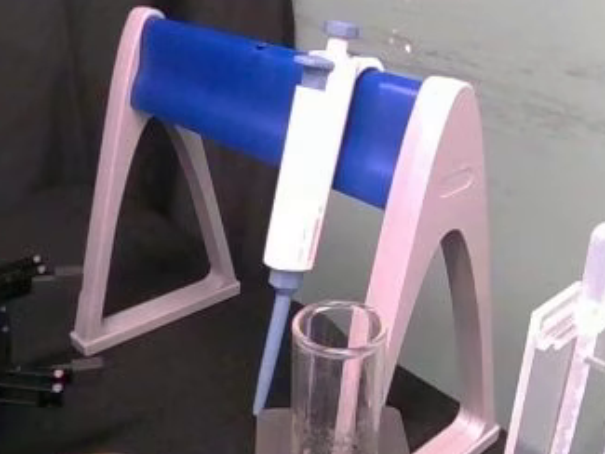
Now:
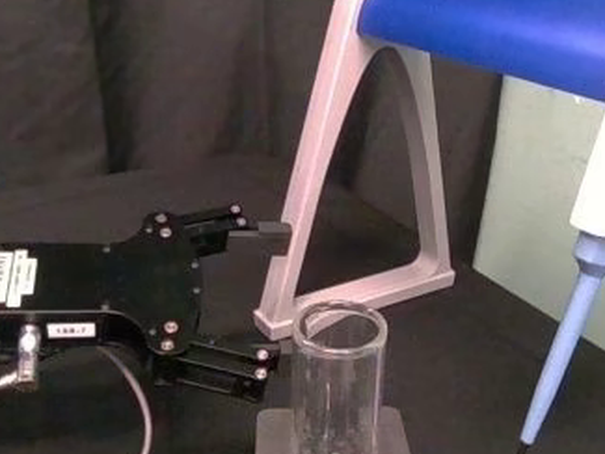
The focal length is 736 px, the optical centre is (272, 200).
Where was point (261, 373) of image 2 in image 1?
[57, 387]
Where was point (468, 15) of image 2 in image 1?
[204, 99]
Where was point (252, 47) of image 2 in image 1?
[65, 91]
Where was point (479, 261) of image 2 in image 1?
hidden
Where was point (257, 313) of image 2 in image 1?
[73, 335]
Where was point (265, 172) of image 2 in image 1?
[85, 202]
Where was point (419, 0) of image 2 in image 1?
[172, 84]
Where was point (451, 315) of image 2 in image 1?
[239, 319]
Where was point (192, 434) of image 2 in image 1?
[18, 440]
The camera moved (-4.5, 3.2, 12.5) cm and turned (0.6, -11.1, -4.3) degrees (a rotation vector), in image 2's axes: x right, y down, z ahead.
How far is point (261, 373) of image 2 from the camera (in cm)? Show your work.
Match in image 1: (57, 387)
Lens distortion: small
With the camera's turn undone = (57, 387) rotated by (-0.6, 11.1, 4.3) degrees = (192, 377)
Shift in x = 192 - 261 = -69 px
Pixels from centre = 192 - 272 = -80 px
Depth = (focal length · move right - pixels from centre · move ahead) / shift = (736 · (-4.5) - (-80) · 12.5) / (-69) = (-3312 - (-1000)) / (-69) = -2312 / (-69) = 33.5 cm
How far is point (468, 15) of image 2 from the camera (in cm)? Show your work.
Match in image 1: (204, 99)
Lens distortion: small
With the camera's turn undone = (204, 99) rotated by (-0.6, 11.1, 4.3) degrees = (354, 107)
Shift in x = 354 - 468 = -114 px
Pixels from centre = 354 - 272 = 82 px
Depth = (focal length · move right - pixels from centre · move ahead) / shift = (736 · (-4.5) - 82 · 12.5) / (-114) = (-3312 - 1025) / (-114) = -4337 / (-114) = 38.0 cm
